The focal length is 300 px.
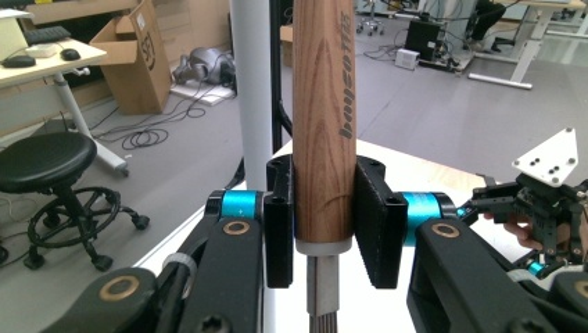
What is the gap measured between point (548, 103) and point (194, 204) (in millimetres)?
2780

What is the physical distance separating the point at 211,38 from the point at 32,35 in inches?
75.82

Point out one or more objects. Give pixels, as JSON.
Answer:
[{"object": "wooden handle", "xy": [323, 118]}]

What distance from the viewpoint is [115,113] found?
2.160 metres

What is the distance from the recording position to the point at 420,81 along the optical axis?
270.5cm

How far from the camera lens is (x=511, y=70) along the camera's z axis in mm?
2934

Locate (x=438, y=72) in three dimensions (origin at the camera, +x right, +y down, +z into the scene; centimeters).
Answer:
(138.9, -90.1, 287.8)

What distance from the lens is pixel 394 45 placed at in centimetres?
355.2

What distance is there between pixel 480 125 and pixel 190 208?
197.7 cm

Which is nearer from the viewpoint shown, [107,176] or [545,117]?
[107,176]

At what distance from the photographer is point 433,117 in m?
2.165

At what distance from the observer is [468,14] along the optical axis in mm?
2867

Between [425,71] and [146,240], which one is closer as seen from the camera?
[146,240]

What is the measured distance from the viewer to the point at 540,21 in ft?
7.794

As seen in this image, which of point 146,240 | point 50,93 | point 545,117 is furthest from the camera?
point 545,117

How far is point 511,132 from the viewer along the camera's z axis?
2.025 m

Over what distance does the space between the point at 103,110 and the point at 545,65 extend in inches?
163.91

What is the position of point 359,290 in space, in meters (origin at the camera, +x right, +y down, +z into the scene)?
(0.094, 0.178, 0.431)
